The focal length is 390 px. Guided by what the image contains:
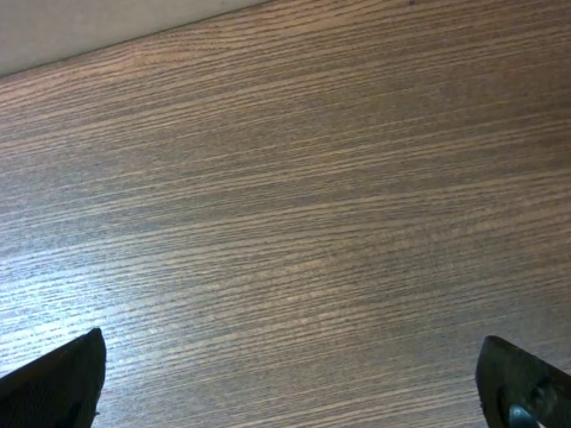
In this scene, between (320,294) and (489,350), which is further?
(320,294)

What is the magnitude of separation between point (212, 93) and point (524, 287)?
0.19 m

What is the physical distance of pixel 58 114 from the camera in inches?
8.48

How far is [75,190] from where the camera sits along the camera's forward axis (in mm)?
210

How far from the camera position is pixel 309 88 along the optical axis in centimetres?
20.9

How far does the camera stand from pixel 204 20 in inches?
8.51

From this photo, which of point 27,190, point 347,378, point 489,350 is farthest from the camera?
point 27,190

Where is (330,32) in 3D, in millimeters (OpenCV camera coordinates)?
(25, -100, 211)

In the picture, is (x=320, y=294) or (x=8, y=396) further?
(x=320, y=294)

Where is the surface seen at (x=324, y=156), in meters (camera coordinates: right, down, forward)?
(0.021, -0.030, 0.204)

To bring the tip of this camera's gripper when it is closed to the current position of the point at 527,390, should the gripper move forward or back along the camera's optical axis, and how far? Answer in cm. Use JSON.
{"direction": "back", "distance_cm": 2.0}

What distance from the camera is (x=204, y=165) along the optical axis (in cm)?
20.7

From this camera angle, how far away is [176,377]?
7.71 inches

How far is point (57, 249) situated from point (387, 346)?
179 mm

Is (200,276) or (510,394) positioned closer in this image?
(510,394)

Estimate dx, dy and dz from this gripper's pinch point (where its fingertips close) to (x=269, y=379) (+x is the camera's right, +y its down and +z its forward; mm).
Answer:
(-9, 48, 98)

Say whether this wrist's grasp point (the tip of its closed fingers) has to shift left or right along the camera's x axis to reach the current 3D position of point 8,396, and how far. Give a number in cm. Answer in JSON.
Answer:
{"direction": "left", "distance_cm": 4.8}

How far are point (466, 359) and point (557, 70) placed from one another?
15.9 centimetres

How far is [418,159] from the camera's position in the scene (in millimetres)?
201

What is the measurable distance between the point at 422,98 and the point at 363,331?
0.414ft

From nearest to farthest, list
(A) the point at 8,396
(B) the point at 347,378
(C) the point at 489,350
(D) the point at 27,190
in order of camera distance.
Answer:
1. (A) the point at 8,396
2. (C) the point at 489,350
3. (B) the point at 347,378
4. (D) the point at 27,190

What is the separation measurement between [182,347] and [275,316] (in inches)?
1.97

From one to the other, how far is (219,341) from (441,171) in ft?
0.47

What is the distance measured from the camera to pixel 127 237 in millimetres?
205

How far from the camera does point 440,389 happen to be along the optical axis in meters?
0.19

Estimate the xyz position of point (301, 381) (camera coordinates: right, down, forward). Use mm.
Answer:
(8, 83, 192)

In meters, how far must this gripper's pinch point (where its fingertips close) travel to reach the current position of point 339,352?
0.11
